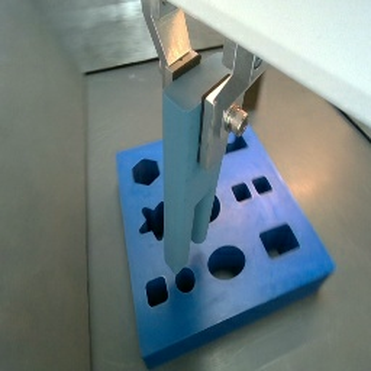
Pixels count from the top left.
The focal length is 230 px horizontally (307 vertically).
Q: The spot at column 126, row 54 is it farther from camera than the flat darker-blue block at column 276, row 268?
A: Yes
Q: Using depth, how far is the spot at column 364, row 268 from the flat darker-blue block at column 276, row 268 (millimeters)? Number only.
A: 154
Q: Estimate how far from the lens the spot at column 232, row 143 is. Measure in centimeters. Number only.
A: 38.0
